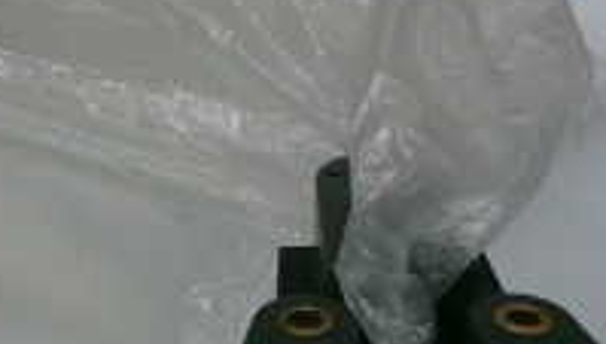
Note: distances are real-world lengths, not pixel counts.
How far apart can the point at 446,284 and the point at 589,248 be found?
15.7 centimetres

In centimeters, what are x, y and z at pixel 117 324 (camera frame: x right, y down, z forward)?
(-6.1, 5.0, 21.9)

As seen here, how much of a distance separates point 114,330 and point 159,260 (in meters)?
0.028

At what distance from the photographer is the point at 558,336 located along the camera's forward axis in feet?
0.212

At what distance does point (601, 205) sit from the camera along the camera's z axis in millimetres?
224

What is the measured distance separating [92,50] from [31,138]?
4.0 centimetres

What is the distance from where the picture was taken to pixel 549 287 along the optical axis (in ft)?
0.694

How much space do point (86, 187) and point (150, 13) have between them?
6.6 centimetres

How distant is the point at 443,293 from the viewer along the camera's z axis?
80 millimetres

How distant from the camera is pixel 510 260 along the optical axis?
21.6cm

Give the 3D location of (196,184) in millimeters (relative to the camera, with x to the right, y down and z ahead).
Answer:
(-33, 4, 206)

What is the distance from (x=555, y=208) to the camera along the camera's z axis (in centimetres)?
22.5

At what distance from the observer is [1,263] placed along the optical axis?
0.236 m

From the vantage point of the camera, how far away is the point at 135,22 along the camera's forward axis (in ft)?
0.685

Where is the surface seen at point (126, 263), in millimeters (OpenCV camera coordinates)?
(-59, 30, 223)

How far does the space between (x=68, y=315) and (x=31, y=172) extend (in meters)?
0.055

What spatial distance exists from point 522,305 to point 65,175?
0.641 feet

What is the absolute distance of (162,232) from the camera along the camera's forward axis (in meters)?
0.217
